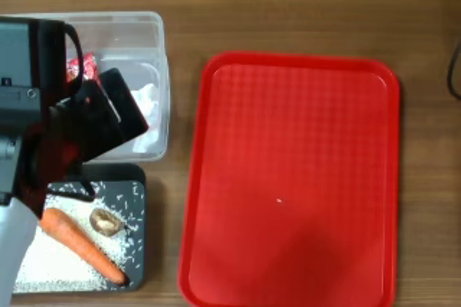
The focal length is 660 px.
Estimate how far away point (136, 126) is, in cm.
64.2
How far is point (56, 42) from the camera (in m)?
0.511
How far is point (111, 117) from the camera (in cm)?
61.9
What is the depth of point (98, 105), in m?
0.615
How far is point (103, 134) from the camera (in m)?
0.623
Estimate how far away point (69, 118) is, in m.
0.570
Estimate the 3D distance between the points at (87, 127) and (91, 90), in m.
0.036
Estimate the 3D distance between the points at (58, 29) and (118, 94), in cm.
12.6
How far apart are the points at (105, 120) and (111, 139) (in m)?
0.018
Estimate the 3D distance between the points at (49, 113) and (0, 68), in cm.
6.2
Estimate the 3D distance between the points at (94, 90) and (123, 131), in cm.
4.7
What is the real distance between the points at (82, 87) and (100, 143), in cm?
5.4
